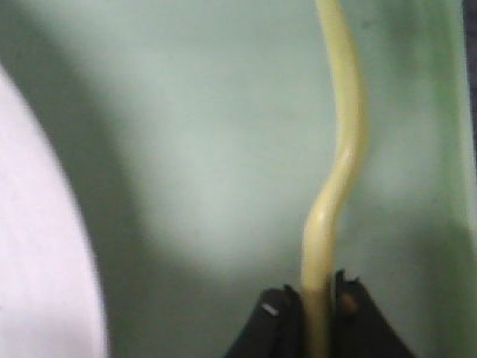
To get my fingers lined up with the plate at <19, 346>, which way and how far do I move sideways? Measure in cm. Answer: 6.9cm to the left
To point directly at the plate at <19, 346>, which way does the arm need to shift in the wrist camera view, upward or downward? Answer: down
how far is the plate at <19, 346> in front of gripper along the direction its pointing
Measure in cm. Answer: 1.5cm
